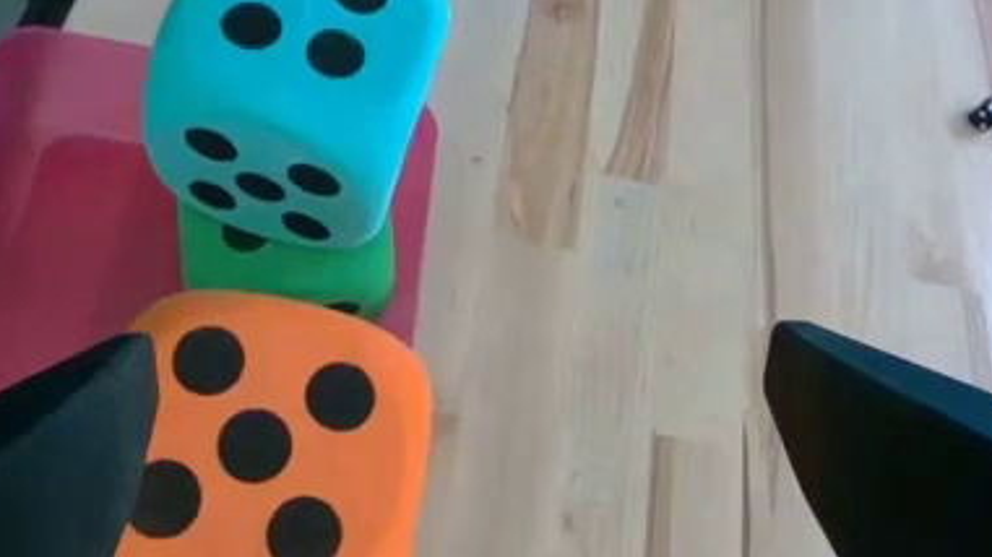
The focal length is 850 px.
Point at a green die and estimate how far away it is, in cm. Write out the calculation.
Pixel: (230, 261)
Endpoints: (179, 251), (392, 273)
Size in the image = √((392 - 179)² + (273 - 251)²) = 214 px
True size ≈ 7.7 cm
Depth = focal length · true size / size in the image = 850 · 7.7 / 214 = 30.6 cm
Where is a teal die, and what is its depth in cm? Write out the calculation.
Pixel: (305, 24)
Endpoints: (161, 32), (414, 119)
Size in the image = √((414 - 161)² + (119 - 32)²) = 268 px
True size ≈ 7.6 cm
Depth = focal length · true size / size in the image = 850 · 7.6 / 268 = 24.1 cm
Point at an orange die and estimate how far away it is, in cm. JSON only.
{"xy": [264, 550], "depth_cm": 18.7}
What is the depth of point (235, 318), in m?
0.21
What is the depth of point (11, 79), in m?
0.35
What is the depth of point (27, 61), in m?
0.35
